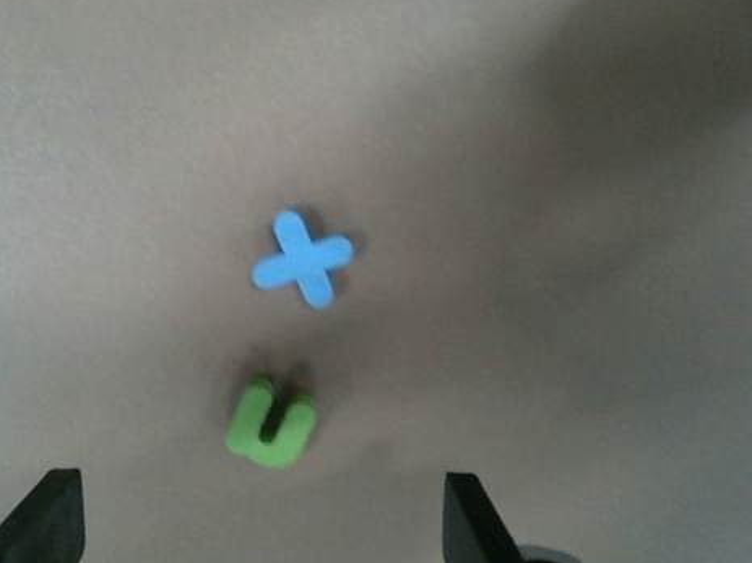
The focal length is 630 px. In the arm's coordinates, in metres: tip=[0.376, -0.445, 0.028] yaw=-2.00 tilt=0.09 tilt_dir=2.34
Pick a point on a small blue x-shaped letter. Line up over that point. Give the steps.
Small blue x-shaped letter: pixel (306, 263)
Where the gripper would land: (271, 456)
Error right in the picture ≈ 0.012 m
Error up in the picture ≈ 0.060 m
Picture right, in the arm's axes = (cos(yaw), sin(yaw)) = (cos(-2.00), sin(-2.00)) = (-0.416, -0.909)
Picture up, in the arm's axes = (-sin(yaw), cos(yaw)) = (0.909, -0.416)
Move = error right * picture right + error up * picture up = 0.012 * (-0.416, -0.909) + 0.060 * (0.909, -0.416) = (0.050, -0.036) m
New position = tip + move = (0.376, -0.445) + (0.050, -0.036) = (0.426, -0.481) m
Distance to move = sqrt(0.050^2 + (-0.036)^2) = 0.062 m
Lined up to begin with (within 0.02 m)? 0.062 >= 0.02, so no
